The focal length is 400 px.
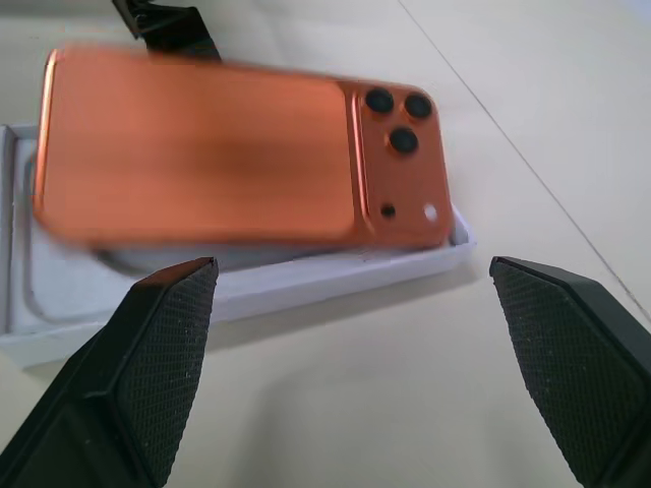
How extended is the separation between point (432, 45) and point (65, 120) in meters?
0.300

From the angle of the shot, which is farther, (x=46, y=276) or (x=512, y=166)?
(x=512, y=166)

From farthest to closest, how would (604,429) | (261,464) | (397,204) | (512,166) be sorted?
(512,166) → (397,204) → (261,464) → (604,429)

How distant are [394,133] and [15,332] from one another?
0.168 m

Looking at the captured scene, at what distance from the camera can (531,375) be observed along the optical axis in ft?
0.275

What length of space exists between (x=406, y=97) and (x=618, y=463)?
17.2cm

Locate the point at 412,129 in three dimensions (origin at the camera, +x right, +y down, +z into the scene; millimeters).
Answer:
(44, -55, 192)

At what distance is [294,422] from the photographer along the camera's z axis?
0.140m

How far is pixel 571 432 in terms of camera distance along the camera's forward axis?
0.234 ft

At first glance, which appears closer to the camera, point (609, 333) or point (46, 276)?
point (609, 333)

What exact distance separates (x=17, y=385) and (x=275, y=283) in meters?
0.092

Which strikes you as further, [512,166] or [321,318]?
[512,166]

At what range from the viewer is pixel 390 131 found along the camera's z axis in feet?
0.615

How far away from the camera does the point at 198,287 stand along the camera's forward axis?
0.087 m

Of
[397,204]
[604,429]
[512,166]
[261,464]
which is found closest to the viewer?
[604,429]

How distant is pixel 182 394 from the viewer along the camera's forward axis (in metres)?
0.076

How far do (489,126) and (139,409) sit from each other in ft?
0.988

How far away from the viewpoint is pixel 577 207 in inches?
10.50

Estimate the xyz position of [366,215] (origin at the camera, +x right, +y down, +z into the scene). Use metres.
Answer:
(0.020, -0.012, 0.170)

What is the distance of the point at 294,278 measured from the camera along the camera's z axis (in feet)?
0.542

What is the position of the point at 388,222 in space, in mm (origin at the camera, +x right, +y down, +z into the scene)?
(29, -9, 173)

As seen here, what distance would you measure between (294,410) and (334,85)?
140mm

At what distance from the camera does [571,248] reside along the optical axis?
0.242 m
